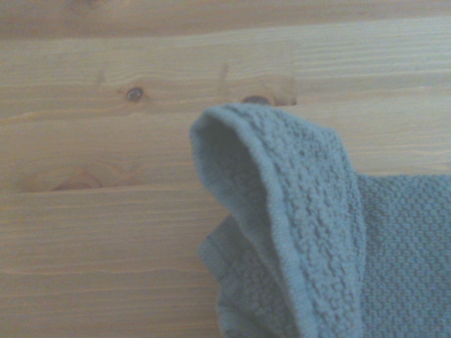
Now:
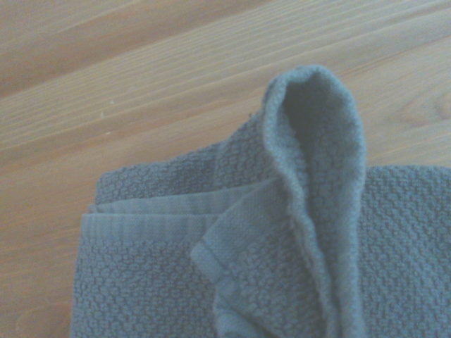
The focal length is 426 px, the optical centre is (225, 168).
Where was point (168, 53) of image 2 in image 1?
out of view
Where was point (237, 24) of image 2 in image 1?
out of view
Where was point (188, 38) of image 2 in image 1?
out of view
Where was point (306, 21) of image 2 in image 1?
out of view
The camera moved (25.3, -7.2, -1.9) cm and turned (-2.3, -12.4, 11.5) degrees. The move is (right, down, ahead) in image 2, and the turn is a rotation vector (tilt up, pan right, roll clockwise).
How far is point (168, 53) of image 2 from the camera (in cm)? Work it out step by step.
Match in image 1: out of view, so can't triangulate
Estimated depth ≈ 21.4 cm
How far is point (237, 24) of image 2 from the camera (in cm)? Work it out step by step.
Match in image 1: out of view, so can't triangulate
Estimated depth ≈ 20.8 cm
